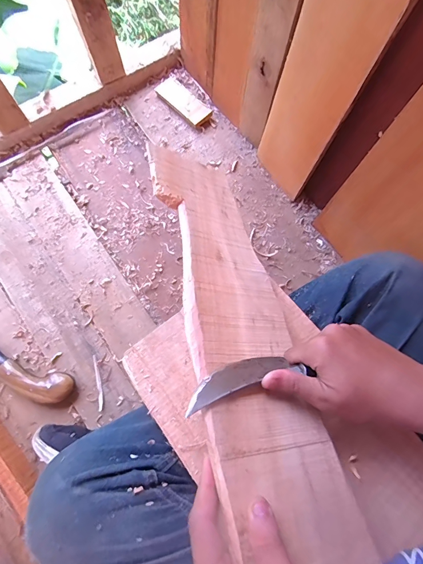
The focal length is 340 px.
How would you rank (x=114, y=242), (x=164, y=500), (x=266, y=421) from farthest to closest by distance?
1. (x=114, y=242)
2. (x=164, y=500)
3. (x=266, y=421)

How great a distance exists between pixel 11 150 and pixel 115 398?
489 millimetres

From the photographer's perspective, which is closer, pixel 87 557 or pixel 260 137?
pixel 87 557

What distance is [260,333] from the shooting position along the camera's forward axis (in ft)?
1.12

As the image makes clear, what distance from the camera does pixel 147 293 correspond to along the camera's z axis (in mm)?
595

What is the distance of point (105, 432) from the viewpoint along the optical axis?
37.1cm

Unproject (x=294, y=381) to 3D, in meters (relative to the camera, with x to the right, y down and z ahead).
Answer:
(0.070, 0.084, 0.290)

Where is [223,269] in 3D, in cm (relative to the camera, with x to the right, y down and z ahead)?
(1.3, -1.3, 37.1)

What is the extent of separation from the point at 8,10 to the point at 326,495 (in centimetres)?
165.8

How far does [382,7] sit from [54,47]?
4.483 feet

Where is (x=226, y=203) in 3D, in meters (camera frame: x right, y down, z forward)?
(0.019, -0.105, 0.458)

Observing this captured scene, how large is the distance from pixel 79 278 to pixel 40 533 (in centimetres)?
38.1

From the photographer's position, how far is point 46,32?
127.6 centimetres

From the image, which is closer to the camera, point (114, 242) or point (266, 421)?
point (266, 421)

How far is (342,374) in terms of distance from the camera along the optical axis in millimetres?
283

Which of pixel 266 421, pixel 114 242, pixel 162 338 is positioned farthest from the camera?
pixel 114 242

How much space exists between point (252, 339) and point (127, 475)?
0.17m

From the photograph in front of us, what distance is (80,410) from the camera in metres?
0.54

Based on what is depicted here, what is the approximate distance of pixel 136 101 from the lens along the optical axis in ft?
2.26

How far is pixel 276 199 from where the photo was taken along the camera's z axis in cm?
64.3

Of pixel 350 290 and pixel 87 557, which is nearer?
pixel 87 557

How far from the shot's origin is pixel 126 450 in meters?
0.35

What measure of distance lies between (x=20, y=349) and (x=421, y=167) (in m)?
0.62
